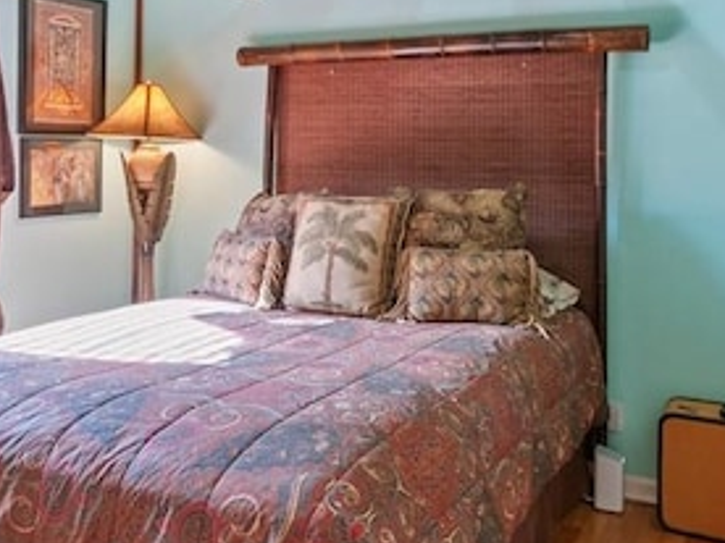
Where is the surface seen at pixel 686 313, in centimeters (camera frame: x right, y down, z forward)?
(134, 17, 315)

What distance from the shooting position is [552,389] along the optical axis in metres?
2.64

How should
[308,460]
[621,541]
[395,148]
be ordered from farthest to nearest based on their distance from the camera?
[395,148] → [621,541] → [308,460]

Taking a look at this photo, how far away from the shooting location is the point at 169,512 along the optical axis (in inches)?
59.5

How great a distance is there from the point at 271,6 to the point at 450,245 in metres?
1.74

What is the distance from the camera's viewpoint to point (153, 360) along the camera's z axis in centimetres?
226

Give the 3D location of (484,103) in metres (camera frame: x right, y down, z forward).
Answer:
(0.56, -0.77, 3.44)

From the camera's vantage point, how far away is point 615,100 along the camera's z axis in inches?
126

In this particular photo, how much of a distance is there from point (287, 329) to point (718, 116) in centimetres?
190

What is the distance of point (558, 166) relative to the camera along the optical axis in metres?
3.31

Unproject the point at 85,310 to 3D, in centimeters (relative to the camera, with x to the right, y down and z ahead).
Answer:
(-150, 20, 430)

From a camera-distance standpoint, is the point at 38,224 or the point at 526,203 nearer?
the point at 526,203

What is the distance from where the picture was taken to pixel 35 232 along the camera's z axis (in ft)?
12.9

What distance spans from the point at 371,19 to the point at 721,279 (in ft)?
6.59

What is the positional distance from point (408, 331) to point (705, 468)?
1239 mm

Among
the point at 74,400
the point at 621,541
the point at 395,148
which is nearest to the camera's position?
the point at 74,400

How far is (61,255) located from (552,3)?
109 inches

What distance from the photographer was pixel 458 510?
1.81 metres

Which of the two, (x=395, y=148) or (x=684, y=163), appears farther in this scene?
(x=395, y=148)

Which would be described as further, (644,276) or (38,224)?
(38,224)

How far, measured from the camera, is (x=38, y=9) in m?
3.76

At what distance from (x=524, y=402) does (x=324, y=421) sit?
2.83ft

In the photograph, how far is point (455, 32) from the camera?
3.52 meters
